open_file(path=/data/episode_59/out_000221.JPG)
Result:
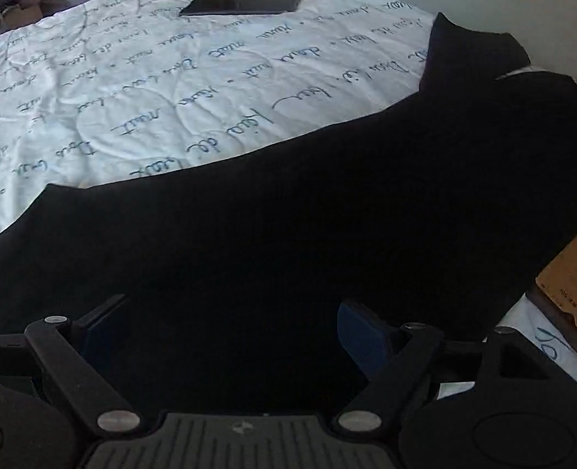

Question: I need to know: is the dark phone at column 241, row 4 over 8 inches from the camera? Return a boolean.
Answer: true

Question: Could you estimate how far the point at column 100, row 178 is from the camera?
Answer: 10.8 inches

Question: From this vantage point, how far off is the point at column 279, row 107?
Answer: 12.6 inches

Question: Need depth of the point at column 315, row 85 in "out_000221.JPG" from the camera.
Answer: 13.3 inches

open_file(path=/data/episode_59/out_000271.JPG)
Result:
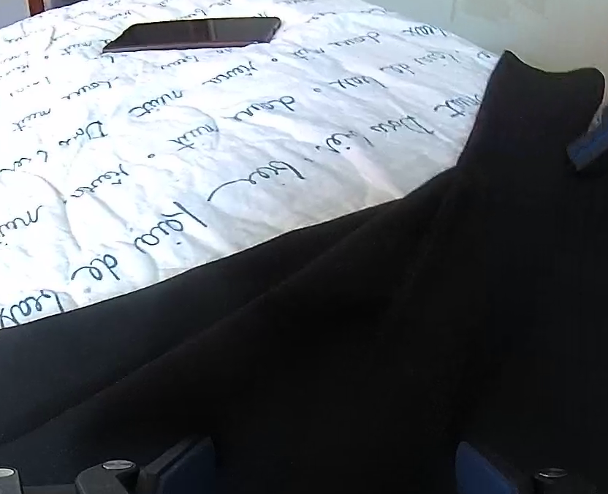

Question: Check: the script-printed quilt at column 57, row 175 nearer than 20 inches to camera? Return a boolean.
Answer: true

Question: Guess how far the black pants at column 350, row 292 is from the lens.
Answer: 8.0 inches

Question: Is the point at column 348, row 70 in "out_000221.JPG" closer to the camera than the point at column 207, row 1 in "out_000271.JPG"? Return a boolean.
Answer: true

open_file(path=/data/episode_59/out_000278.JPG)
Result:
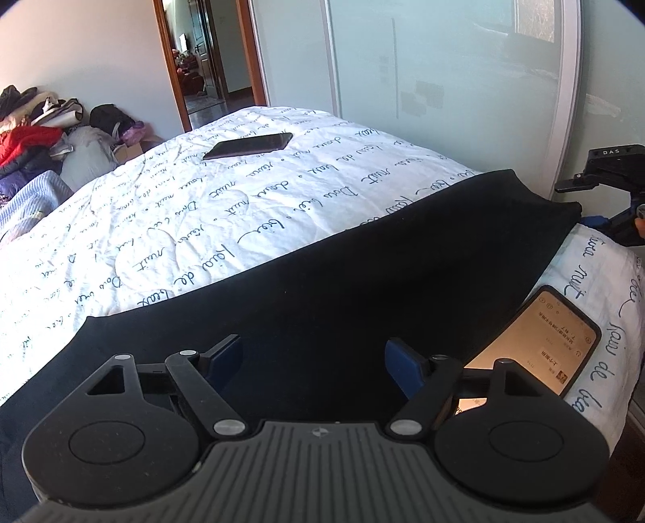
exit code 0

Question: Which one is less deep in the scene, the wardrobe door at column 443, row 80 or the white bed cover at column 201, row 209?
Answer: the white bed cover

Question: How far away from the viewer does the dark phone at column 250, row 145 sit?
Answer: 19.6 inches

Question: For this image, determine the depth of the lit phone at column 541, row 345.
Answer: 6.7 inches

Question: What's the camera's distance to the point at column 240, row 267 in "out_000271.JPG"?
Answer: 8.7 inches

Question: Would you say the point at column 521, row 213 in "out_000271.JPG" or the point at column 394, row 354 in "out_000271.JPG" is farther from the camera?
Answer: the point at column 521, row 213 in "out_000271.JPG"

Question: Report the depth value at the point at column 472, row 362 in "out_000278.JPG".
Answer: 7.0 inches

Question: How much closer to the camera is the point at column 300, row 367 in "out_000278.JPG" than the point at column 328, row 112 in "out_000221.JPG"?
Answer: 5.2 inches

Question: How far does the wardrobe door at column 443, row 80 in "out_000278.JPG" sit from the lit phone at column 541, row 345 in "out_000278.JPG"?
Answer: 24.8 inches

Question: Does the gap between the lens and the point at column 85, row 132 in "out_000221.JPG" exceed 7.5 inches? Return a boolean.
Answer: true

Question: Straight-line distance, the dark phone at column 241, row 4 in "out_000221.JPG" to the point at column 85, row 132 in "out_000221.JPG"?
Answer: 12.2 inches

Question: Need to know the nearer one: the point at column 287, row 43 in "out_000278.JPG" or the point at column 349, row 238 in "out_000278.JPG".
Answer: the point at column 349, row 238 in "out_000278.JPG"

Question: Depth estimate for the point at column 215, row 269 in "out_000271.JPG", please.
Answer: 8.7 inches

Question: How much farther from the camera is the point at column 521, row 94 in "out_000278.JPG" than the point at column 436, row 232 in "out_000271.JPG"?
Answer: 6.9 inches

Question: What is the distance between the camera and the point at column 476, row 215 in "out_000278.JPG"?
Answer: 11.0 inches

